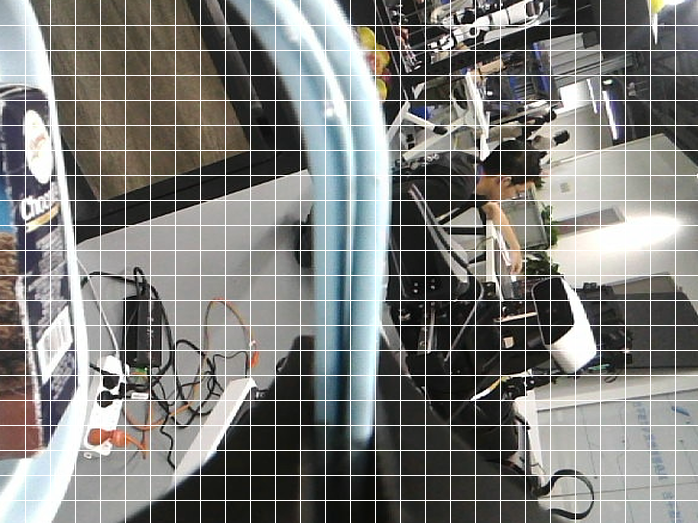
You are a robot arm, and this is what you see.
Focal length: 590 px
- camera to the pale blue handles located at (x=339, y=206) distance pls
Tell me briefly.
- Estimated at 82 mm.
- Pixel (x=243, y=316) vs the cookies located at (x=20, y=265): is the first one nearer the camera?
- no
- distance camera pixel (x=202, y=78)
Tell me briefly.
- 1149 mm.
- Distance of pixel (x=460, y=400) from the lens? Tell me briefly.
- 408 mm, roughly.
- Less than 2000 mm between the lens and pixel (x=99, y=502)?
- yes
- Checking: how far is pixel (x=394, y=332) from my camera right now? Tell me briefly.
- 435 mm from the camera.
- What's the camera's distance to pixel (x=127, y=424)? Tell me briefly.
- The camera is 1432 mm from pixel (x=127, y=424).
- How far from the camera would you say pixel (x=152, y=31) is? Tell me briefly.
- It's 1127 mm away.
